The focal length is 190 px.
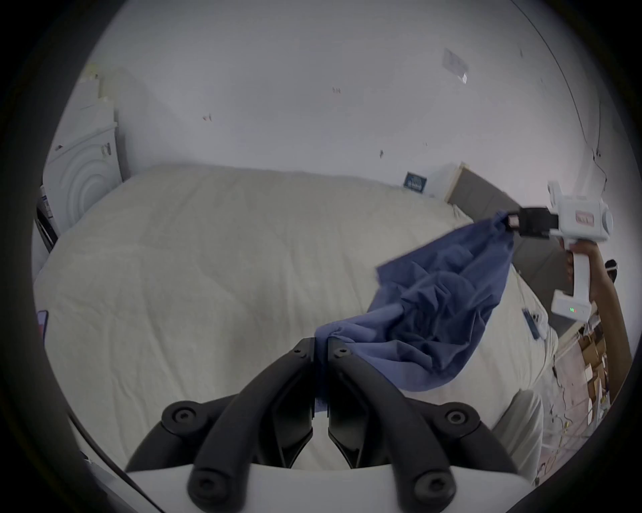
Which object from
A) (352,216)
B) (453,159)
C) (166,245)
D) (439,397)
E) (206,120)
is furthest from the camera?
(453,159)

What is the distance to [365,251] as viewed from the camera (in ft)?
1.67

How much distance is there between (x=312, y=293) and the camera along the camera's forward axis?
1.219 feet

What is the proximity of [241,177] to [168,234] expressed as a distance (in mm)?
455

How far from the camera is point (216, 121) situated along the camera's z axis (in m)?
0.71

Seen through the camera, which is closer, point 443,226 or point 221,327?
point 221,327

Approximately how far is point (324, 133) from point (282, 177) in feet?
1.14

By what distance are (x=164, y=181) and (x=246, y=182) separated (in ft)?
1.32

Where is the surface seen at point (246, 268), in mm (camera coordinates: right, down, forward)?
(-159, 24, 379)

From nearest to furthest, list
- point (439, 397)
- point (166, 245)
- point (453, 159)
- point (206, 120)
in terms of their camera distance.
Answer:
point (439, 397) < point (166, 245) < point (206, 120) < point (453, 159)

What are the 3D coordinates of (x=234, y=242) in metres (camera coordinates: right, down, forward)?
(-0.211, -0.036, 0.426)

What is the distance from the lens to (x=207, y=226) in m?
0.45

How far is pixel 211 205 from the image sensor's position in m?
0.53

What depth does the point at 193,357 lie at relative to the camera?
0.23 meters

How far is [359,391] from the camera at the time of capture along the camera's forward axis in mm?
60

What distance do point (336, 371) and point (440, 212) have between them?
109.3 centimetres

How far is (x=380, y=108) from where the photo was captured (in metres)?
0.79

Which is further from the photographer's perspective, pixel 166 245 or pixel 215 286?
pixel 166 245

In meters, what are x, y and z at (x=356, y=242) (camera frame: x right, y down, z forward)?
(0.100, -0.042, 0.531)

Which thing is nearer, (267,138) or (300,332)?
(300,332)

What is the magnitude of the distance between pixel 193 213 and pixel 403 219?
75.4 cm

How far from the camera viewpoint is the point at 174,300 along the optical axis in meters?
0.28

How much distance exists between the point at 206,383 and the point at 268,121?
1051 mm
